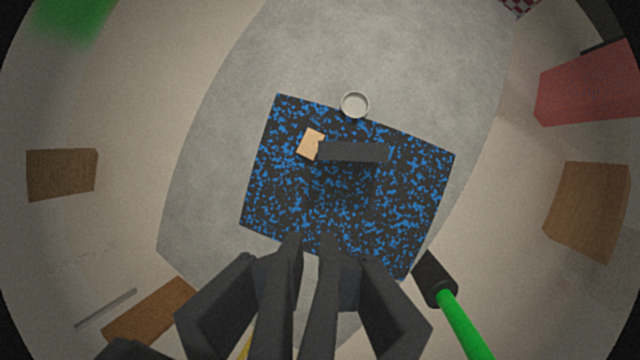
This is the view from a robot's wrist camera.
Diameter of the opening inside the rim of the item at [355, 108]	5 cm
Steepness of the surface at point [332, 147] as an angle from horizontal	0 degrees
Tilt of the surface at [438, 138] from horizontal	0 degrees
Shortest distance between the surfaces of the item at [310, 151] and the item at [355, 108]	6 cm
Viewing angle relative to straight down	9 degrees
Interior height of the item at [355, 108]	1 cm
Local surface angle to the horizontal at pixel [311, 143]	0 degrees
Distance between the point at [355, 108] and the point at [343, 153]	13 cm
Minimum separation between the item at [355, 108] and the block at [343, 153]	5 cm
